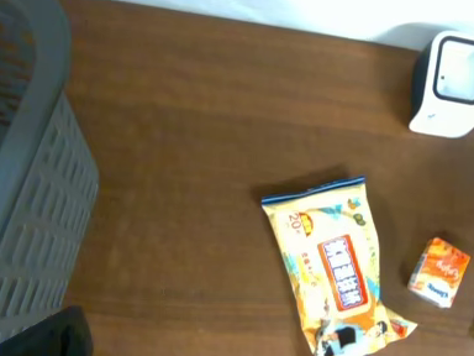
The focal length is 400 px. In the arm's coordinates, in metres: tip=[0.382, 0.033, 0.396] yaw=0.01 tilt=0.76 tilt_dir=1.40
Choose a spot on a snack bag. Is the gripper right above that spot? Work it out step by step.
Snack bag: at (320, 216)
Spot straight below the gripper: (231, 308)
Gap right in the picture ≈ 0.102 m
Gap up in the picture ≈ 0.111 m
Picture right, in the arm's axes = (cos(yaw), sin(yaw)) = (cos(0.01), sin(0.01)) = (1.000, 0.010)
Picture up, in the arm's axes = (-sin(yaw), cos(yaw)) = (-0.010, 1.000)
Move = gap right × picture right + gap up × picture up = 0.102 × (1.000, 0.010) + 0.111 × (-0.010, 1.000) = (0.101, 0.112) m
Target = tip + move = (0.382, 0.033) + (0.101, 0.112) = (0.483, 0.145) m
Length of the move = √(0.101² + 0.112²) = 0.151 m
Lined up (within 0.02 m)? 0.151 ≥ 0.02, so no
